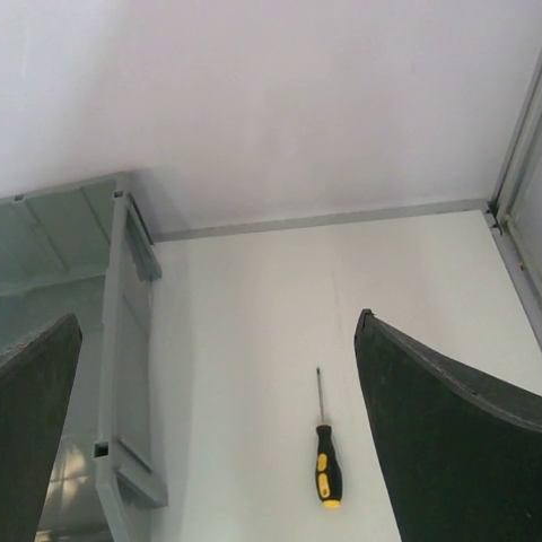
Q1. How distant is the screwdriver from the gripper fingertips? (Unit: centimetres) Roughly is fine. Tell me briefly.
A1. Looks like 41 centimetres.

